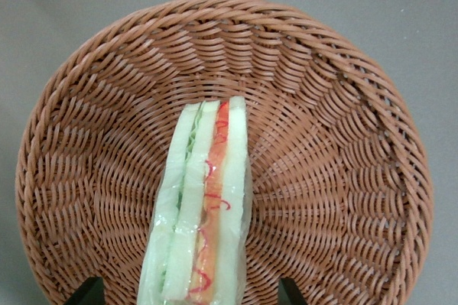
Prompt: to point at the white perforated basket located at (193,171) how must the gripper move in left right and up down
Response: Not in frame.

Prompt: how should the end effector move to reach the basket located at (336,152), relative to itself
Response: Right: 107 millimetres; up: 67 millimetres; forward: 79 millimetres.

Prompt: Give a pixel on a sandwich, and its distance along the optical axis in millimeters.
Response: (198,229), 158 millimetres

